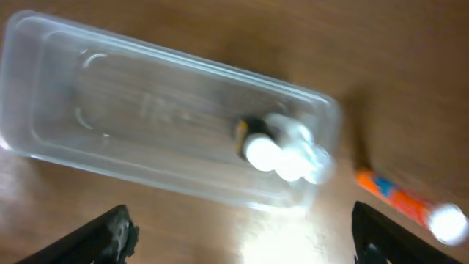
Is the white bottle @ x=297, y=158 placed to the left of the hand?
Answer:
Nope.
Moving 0.2 meters along the pointing direction, do the gripper's fingertips overshoot the white cap @ x=256, y=143?
Answer:
Yep.
In the camera view, which horizontal direction from the gripper is the white cap @ x=256, y=143 in?
Answer:
Right.
